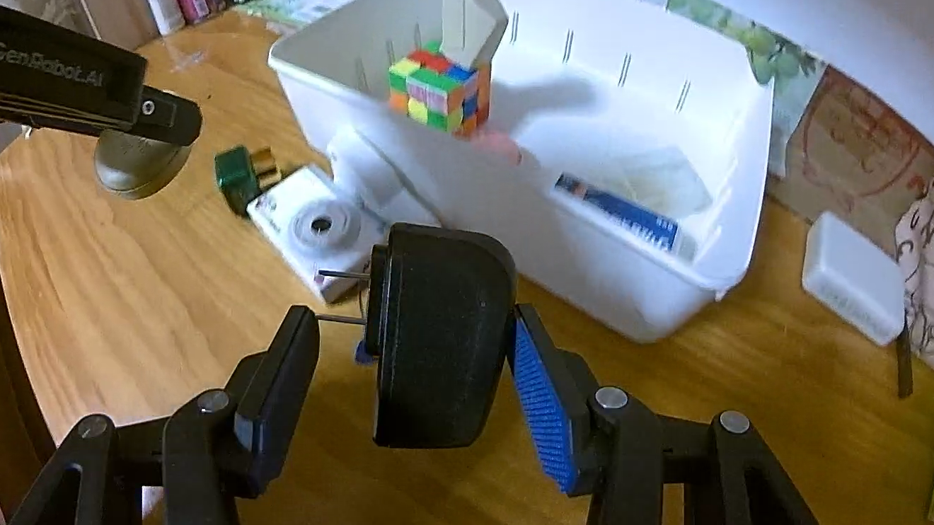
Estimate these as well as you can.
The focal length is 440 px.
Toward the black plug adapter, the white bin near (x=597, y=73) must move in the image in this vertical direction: down.
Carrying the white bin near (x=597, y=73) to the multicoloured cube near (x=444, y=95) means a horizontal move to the left in the frame.
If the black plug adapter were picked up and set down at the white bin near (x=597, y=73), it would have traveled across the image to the right.
